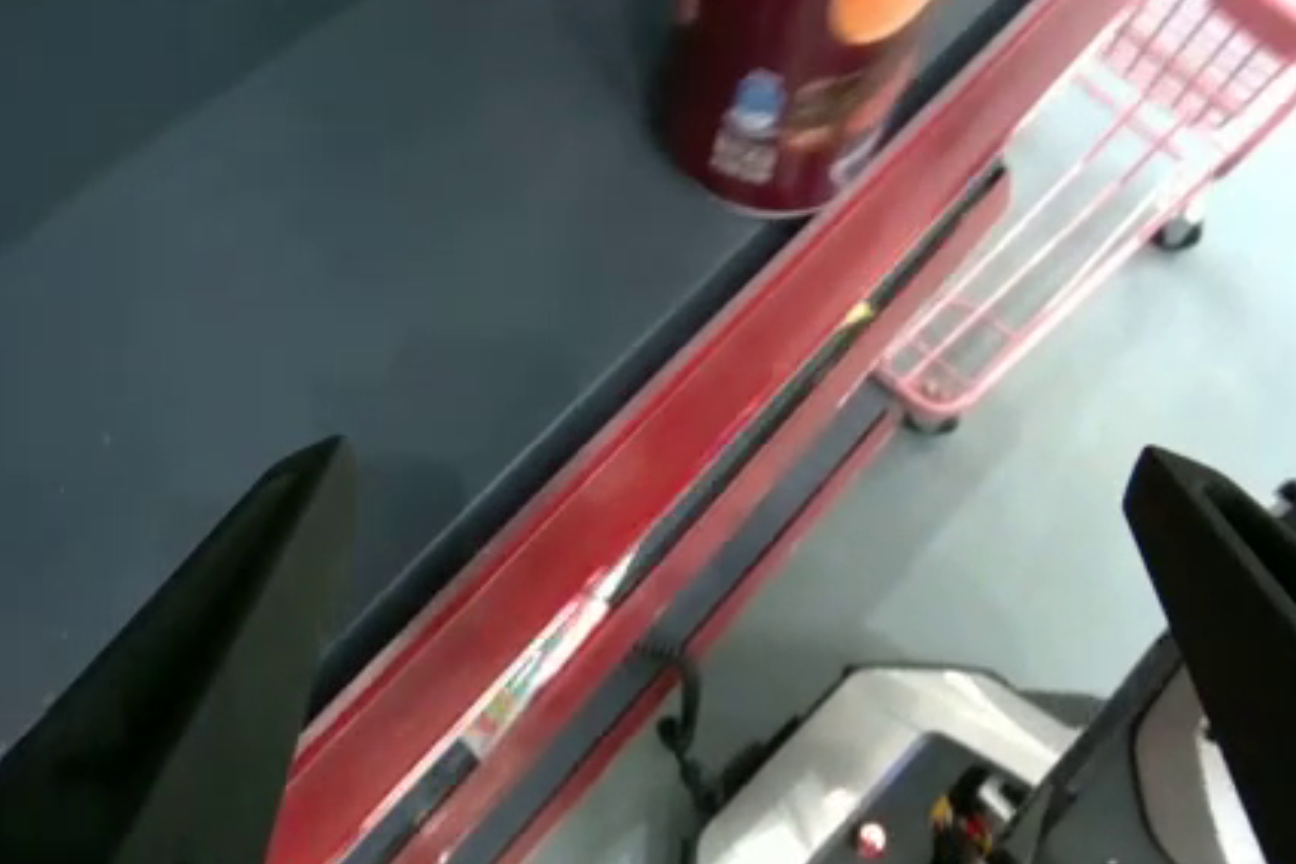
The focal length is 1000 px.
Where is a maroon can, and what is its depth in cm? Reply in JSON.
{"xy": [792, 47], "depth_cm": 22.7}
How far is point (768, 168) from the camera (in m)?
0.266
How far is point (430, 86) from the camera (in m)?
0.288
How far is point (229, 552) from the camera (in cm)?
10.0
